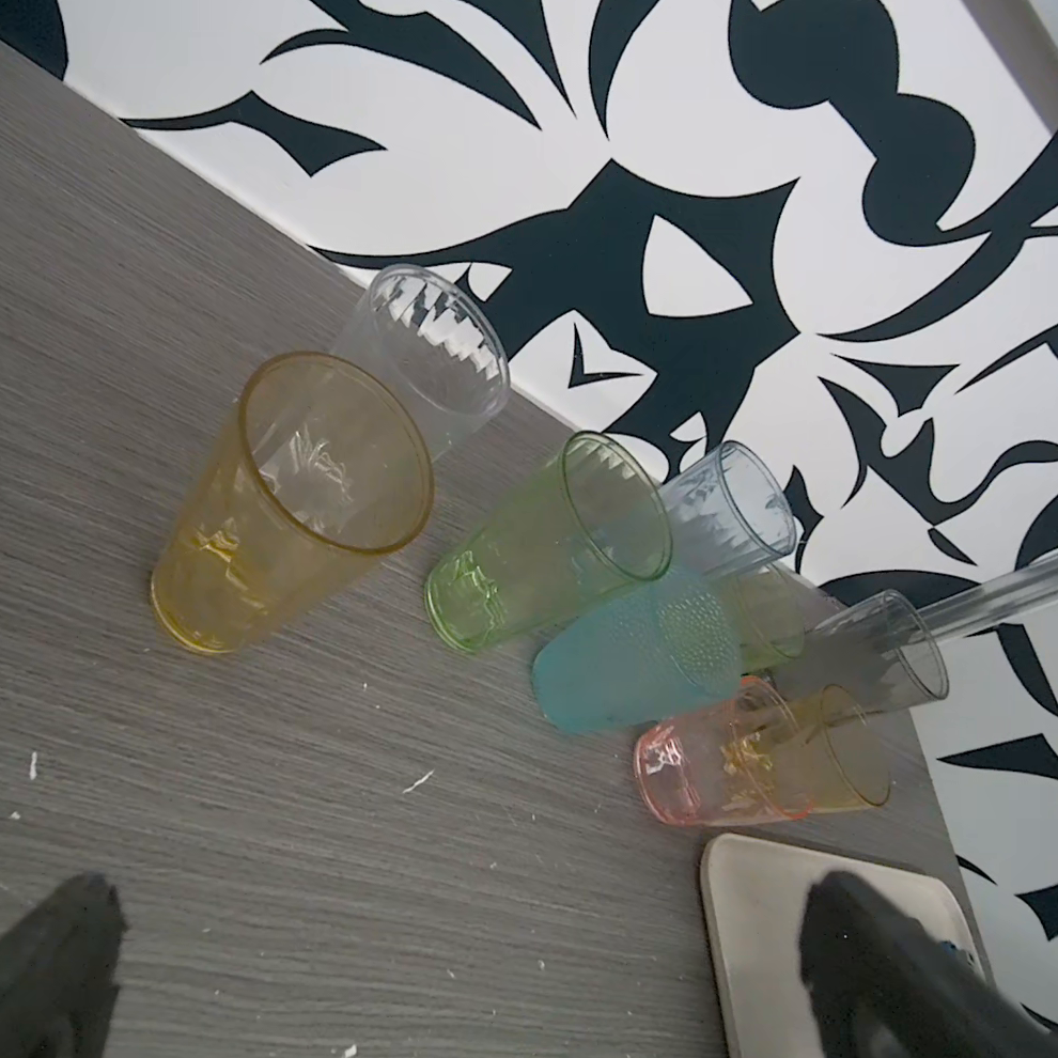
**If a vertical line is drawn on the image halfway between the tall green tumbler @ <575, 539> and the tall amber tumbler @ <269, 543>, is the tall amber tumbler @ <269, 543> to its right or left?**
left

**To shift the view from the tall green tumbler @ <575, 539> toward the tall amber tumbler @ <269, 543>, should the camera pan left or right?**
left

